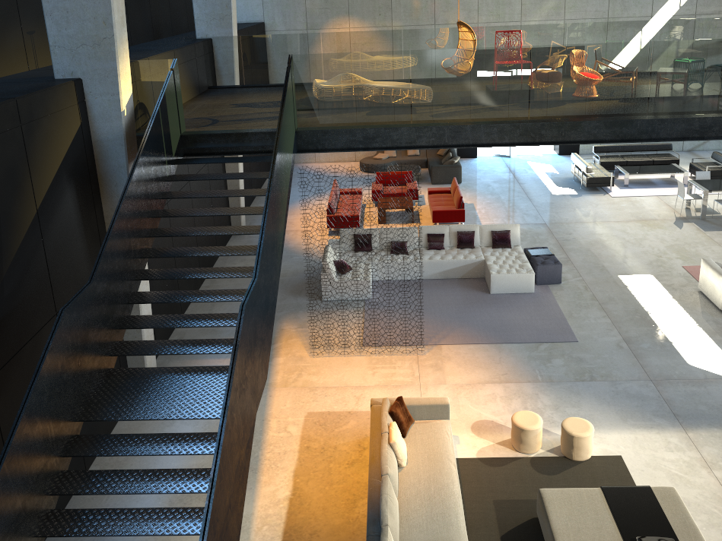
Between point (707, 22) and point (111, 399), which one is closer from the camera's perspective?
point (111, 399)

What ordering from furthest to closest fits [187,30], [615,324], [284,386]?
1. [187,30]
2. [615,324]
3. [284,386]

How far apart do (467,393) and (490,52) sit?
16714 mm

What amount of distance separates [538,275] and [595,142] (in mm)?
4120

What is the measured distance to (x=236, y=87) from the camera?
47.6ft

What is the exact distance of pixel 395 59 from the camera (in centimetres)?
2625

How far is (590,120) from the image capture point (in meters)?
9.59

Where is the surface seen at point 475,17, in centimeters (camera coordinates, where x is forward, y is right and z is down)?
(2084, 374, -820)

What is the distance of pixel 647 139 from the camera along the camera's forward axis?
9.73 meters

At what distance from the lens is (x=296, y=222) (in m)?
17.5

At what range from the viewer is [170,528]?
614 centimetres

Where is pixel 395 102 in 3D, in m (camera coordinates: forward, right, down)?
(16.05, 0.86, -4.11)

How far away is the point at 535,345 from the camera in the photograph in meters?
11.4

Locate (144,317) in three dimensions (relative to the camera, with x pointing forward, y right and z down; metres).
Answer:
(7.99, -2.53, 0.54)

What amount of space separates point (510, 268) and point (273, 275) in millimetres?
6618

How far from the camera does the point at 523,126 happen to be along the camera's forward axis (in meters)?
9.73

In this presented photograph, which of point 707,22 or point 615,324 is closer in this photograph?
point 615,324

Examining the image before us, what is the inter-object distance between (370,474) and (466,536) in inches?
48.1

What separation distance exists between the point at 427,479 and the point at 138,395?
3.37m

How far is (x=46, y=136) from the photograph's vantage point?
7717 millimetres

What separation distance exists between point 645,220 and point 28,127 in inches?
557

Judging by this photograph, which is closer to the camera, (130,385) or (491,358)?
(130,385)

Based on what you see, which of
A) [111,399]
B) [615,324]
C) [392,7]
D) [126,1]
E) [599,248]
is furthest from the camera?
[392,7]
